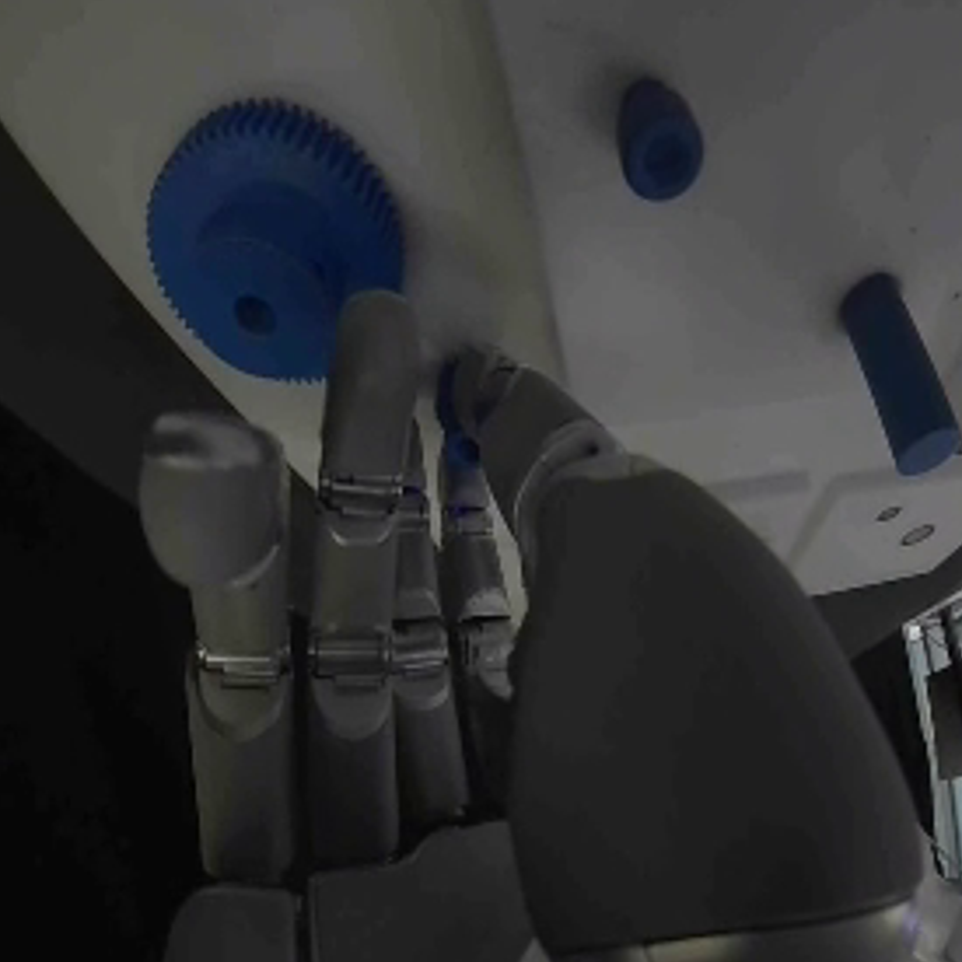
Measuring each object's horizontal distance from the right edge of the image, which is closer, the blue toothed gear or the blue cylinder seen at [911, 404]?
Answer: the blue cylinder
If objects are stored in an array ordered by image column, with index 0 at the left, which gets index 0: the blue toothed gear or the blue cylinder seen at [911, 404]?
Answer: the blue toothed gear
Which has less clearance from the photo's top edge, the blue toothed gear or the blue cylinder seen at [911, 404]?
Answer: the blue toothed gear
